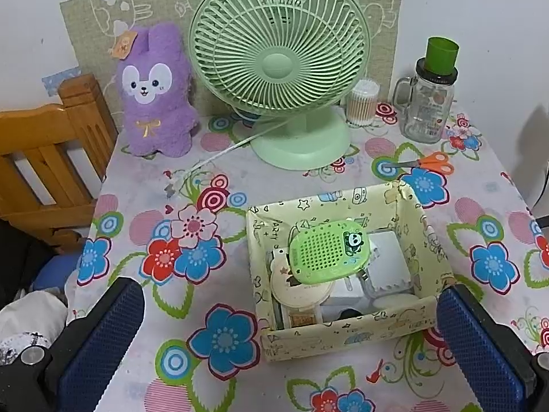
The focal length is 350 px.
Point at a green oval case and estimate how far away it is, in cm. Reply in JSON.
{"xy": [331, 251], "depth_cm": 38.5}
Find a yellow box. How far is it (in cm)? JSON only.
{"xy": [345, 331], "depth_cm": 30.3}
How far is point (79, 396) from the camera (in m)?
0.064
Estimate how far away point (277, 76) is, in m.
0.397
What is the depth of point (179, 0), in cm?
50.6
